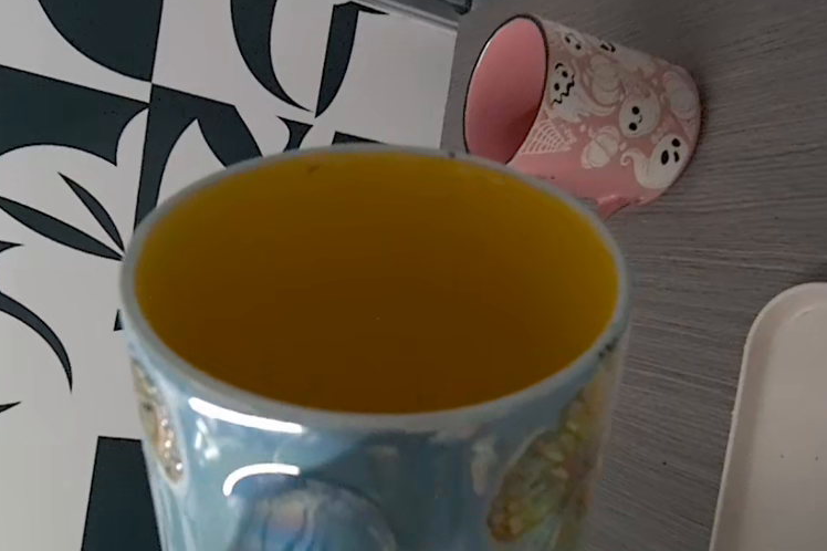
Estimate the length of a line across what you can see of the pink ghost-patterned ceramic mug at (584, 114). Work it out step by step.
Real size ≈ 13.9 cm
Endpoints: (476, 63), (687, 163)
Apparent size = √((687 - 476)² + (163 - 63)²) = 233 px
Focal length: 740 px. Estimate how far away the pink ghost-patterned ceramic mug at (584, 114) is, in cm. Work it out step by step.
Distance from the camera = focal length × real size / apparent size = 740 × 13.9 / 233 = 44.1 cm
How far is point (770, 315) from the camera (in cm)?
37.8
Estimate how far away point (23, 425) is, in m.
0.700
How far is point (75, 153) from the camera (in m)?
0.692
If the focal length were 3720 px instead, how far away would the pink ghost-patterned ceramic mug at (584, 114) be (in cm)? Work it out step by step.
Distance from the camera = focal length × real size / apparent size = 3720 × 13.9 / 233 = 221.9 cm
